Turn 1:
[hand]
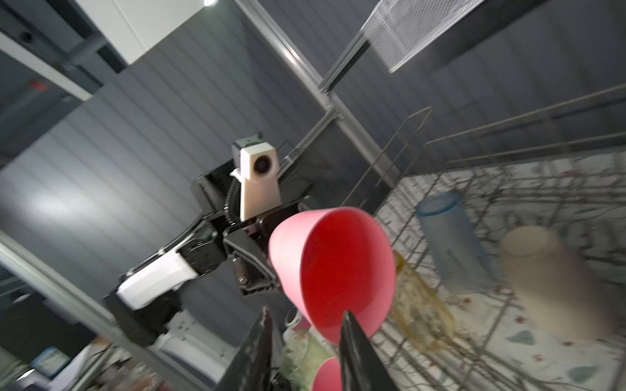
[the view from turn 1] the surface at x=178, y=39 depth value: 0.748 metres
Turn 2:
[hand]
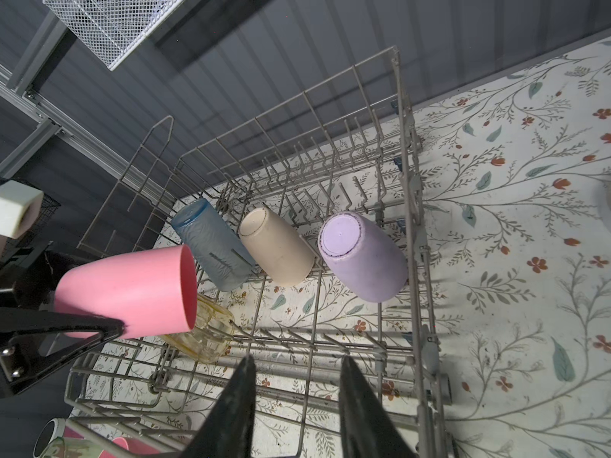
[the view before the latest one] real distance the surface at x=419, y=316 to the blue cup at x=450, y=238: 0.119 metres
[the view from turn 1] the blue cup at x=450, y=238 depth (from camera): 0.358 metres
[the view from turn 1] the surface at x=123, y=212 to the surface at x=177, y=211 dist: 0.154 metres
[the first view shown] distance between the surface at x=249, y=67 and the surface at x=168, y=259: 0.704 metres
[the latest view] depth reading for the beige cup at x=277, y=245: 0.344 metres
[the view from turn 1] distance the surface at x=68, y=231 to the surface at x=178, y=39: 0.664 metres
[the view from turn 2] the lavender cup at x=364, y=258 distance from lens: 0.249 metres
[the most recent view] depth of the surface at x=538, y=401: 0.240 metres
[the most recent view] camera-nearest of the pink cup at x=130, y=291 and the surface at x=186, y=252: the pink cup at x=130, y=291
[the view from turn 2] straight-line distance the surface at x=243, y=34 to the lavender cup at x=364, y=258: 0.469 metres
